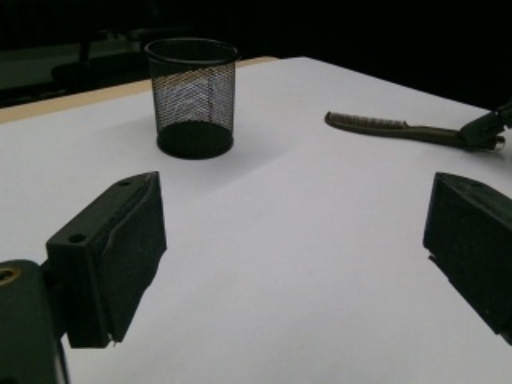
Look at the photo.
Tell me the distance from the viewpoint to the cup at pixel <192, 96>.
The camera is 319 millimeters from the cup at pixel <192, 96>.

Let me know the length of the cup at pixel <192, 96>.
129 millimeters end to end.

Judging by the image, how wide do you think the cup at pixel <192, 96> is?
Maybe 76 millimeters.

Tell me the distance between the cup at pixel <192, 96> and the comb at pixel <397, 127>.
Just about 262 millimeters.

